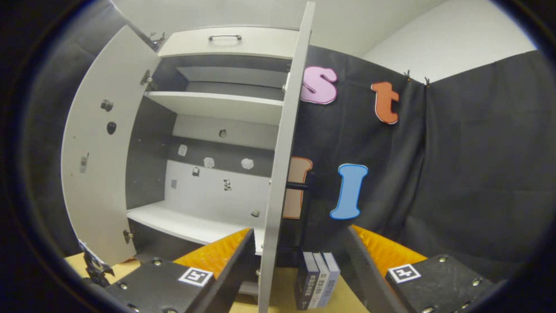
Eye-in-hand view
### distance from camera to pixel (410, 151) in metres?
Pixel (410, 151) sits 0.71 m from the camera.

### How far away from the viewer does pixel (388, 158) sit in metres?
Relative to the camera, pixel (388, 158) sits at a depth of 0.76 m.

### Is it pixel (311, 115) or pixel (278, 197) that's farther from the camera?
Of pixel (311, 115) and pixel (278, 197), the one farther from the camera is pixel (311, 115).

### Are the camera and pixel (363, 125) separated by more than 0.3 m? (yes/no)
Yes.

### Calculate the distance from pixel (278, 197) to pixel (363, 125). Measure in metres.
From pixel (278, 197) to pixel (363, 125) it is 0.73 m.

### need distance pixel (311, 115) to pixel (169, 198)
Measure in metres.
Pixel (169, 198) lies at a distance from pixel (311, 115) of about 0.78 m.

